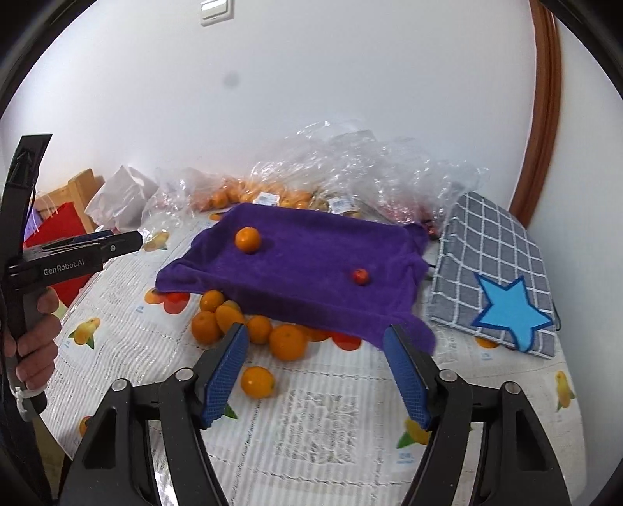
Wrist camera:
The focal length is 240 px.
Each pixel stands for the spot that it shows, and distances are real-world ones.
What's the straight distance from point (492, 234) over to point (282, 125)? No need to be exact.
Roughly 51 cm
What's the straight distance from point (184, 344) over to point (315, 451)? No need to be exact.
Roughly 20 cm
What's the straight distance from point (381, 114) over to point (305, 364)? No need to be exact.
Roughly 51 cm
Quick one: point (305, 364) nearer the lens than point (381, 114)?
Yes
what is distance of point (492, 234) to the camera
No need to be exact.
Roughly 36 cm
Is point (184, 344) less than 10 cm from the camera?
No
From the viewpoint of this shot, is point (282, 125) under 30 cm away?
No
